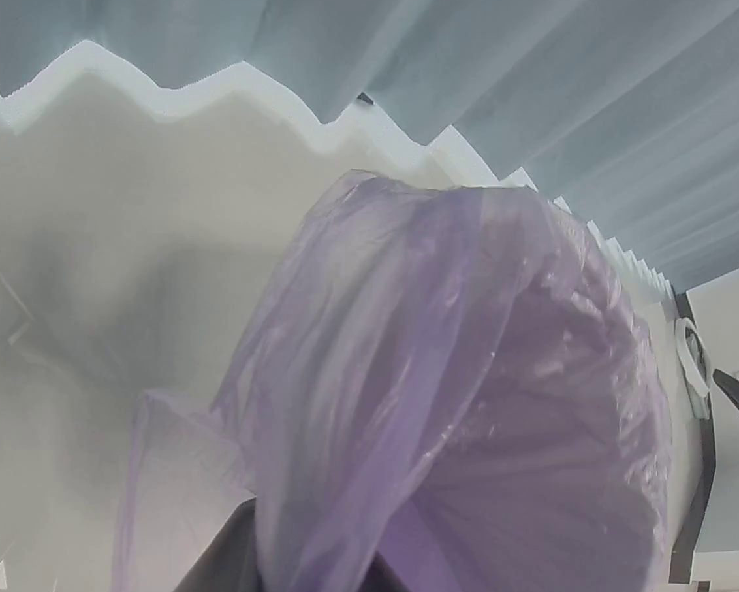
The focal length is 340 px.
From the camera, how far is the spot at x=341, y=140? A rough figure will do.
19 inches

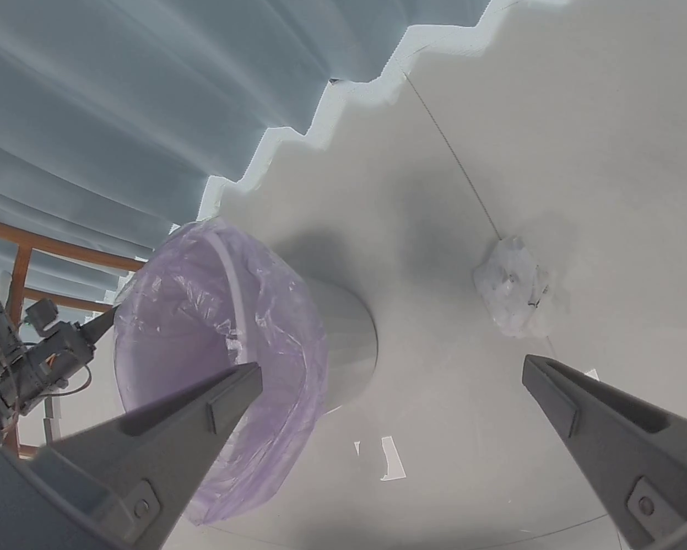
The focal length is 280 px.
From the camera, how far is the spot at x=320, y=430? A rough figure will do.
16 inches

